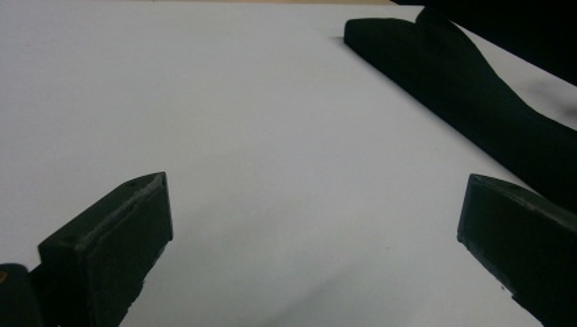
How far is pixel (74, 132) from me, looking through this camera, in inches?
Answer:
Approx. 7.5 in
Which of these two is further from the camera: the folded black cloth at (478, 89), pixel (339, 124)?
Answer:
The folded black cloth at (478, 89)
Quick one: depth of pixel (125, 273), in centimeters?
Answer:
Approx. 6.6 cm
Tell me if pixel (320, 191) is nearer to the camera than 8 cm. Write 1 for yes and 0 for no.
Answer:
0
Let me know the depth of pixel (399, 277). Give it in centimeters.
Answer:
Approx. 17.4 cm
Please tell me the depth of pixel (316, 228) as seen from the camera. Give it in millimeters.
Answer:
Approx. 184 mm
